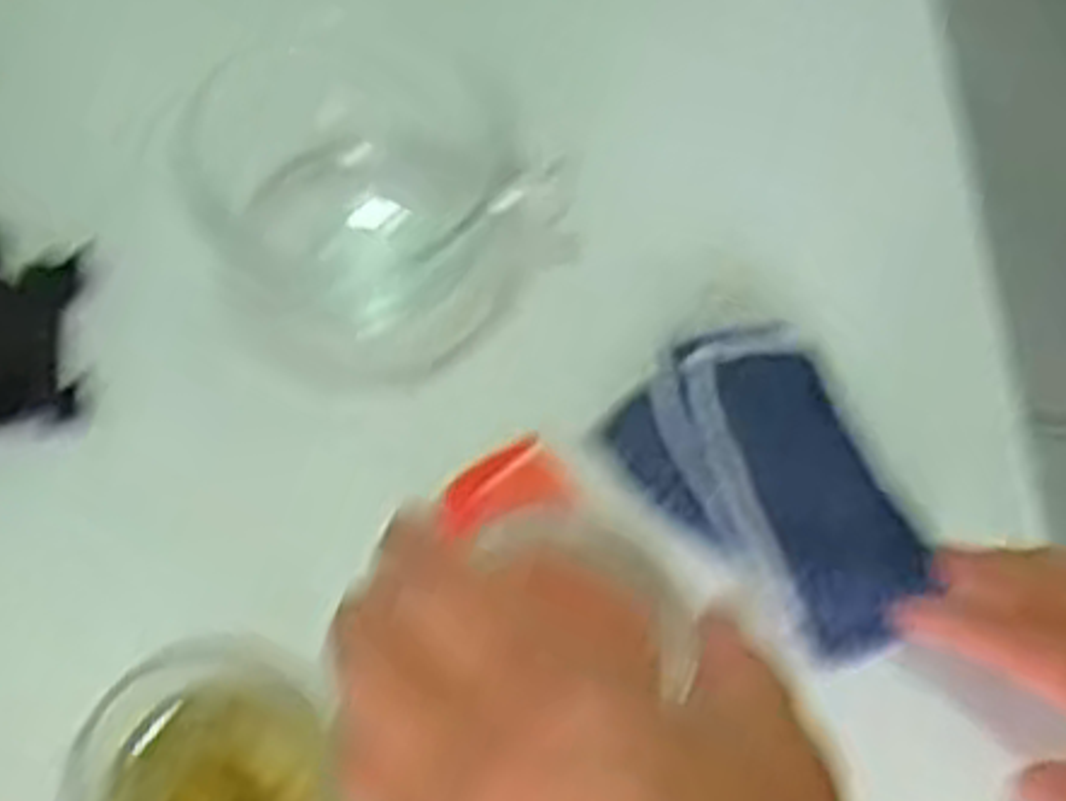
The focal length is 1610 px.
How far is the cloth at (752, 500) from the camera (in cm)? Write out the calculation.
Endpoints: (661, 355), (919, 596)
True size ≈ 11.8 cm
Apparent size = √((919 − 661)² + (596 − 355)²) = 353 px
Depth = focal length × true size ÷ apparent size = 1610 × 11.8 ÷ 353 = 53.8 cm
